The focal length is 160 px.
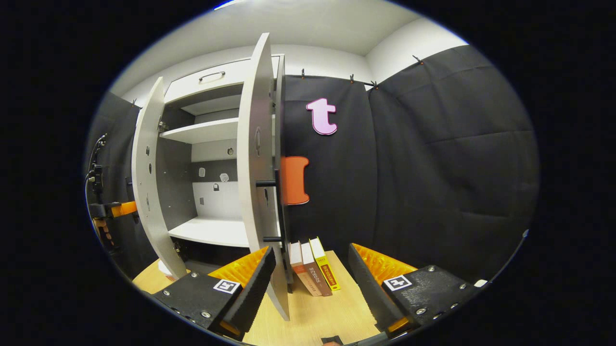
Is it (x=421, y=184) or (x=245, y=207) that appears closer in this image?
(x=245, y=207)

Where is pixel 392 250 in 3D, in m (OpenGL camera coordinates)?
(0.287, -0.287, -0.419)

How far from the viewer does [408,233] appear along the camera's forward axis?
0.372 meters

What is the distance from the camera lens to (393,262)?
8.5 cm

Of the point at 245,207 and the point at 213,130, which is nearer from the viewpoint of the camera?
the point at 245,207

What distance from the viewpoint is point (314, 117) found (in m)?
0.448

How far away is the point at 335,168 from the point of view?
1.526ft

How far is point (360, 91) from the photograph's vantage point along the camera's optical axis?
1.596 ft

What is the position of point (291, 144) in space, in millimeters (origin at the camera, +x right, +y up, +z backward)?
(-50, 107, -438)

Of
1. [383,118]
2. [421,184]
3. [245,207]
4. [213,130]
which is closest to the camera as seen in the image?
[245,207]

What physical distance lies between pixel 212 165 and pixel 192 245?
0.840 ft

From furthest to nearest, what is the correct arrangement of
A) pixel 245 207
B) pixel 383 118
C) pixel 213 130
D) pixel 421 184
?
pixel 383 118
pixel 421 184
pixel 213 130
pixel 245 207

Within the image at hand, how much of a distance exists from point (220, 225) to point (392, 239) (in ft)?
1.712

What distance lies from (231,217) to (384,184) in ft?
1.597

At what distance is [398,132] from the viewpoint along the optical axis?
414mm

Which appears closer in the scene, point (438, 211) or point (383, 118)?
point (438, 211)

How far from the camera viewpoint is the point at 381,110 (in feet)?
1.534

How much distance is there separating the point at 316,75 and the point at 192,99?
1.460 feet

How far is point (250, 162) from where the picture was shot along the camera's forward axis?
0.099 m

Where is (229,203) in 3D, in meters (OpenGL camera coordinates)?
(-0.212, -0.083, -0.369)

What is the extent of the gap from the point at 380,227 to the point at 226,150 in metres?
0.559

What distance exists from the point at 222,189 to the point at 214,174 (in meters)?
0.050

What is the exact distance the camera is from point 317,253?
24.1cm
